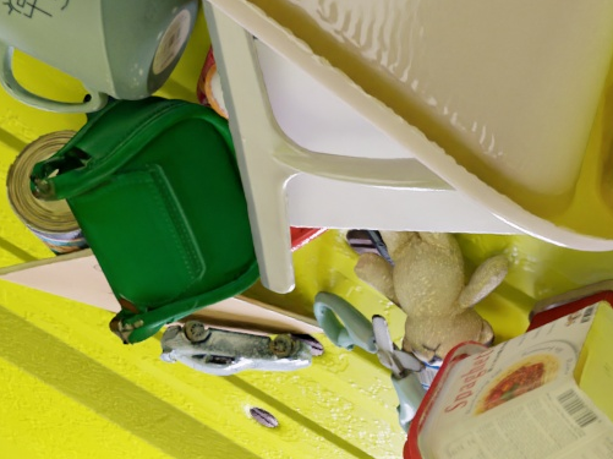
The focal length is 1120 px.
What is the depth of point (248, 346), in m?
0.880
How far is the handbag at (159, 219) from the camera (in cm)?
68.0
